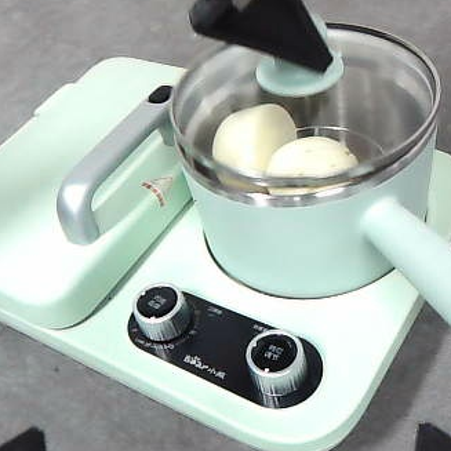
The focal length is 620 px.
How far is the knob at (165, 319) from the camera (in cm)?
39.9
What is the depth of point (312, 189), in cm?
32.7
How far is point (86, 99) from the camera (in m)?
0.52
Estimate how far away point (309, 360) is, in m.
0.36
